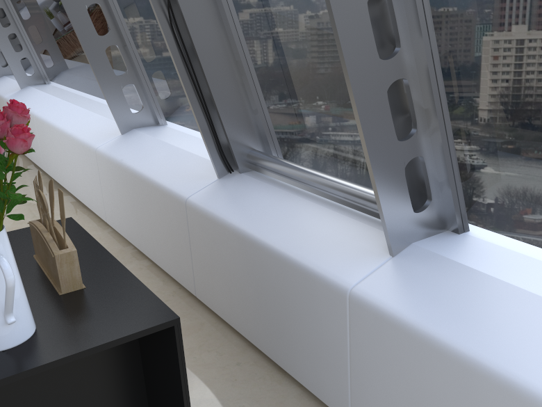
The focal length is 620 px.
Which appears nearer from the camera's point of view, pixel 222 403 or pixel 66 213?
pixel 222 403

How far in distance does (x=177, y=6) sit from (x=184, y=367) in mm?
1933

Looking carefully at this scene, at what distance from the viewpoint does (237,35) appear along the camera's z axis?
3.04 metres

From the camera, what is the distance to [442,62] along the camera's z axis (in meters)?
2.00

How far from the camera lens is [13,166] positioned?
1395mm

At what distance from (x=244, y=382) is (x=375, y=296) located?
947 mm

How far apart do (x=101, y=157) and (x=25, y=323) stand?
3.02 metres

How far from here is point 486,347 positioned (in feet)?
5.75

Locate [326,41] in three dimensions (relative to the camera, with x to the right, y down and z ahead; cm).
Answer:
(22, -65, 247)

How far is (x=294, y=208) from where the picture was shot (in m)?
2.80

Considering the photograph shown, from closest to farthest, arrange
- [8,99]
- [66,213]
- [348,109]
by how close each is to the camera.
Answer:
[348,109], [66,213], [8,99]

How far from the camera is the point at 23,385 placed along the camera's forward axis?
177 cm

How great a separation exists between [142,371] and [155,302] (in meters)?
0.39

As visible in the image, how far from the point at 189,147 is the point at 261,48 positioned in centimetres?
121

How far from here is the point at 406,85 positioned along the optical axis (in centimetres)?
209

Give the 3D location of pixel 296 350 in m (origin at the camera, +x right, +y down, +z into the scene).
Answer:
(0.11, 0.62, 2.60)

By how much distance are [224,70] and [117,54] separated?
1945 mm

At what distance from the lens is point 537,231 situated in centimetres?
203

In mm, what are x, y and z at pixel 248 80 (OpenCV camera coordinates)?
(-114, -624, 3133)

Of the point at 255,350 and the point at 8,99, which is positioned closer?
the point at 255,350

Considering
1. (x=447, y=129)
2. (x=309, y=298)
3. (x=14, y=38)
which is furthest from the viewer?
(x=14, y=38)

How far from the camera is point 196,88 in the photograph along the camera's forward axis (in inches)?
123

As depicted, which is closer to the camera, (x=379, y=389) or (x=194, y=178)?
(x=379, y=389)
